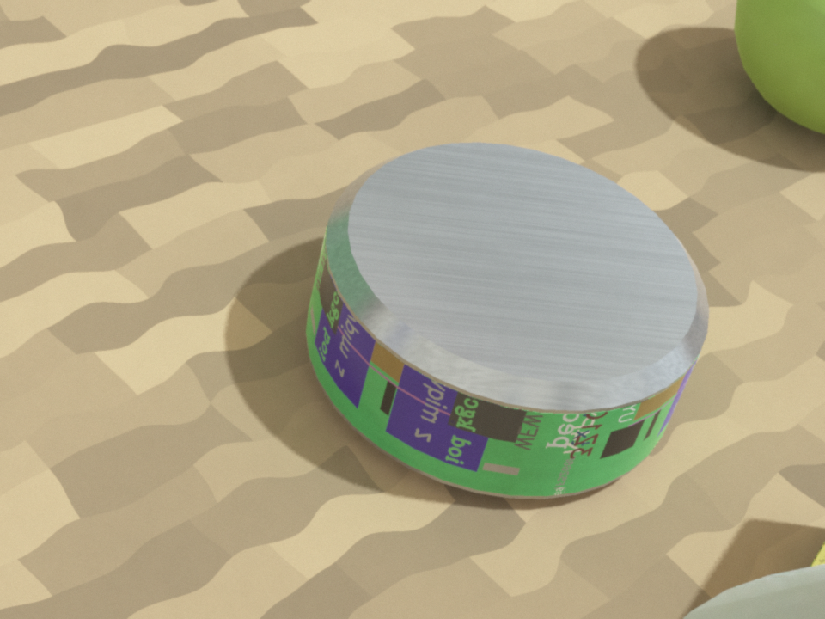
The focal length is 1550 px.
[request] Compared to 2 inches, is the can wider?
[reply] yes
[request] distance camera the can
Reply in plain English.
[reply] The camera is separated from the can by 12.4 inches.
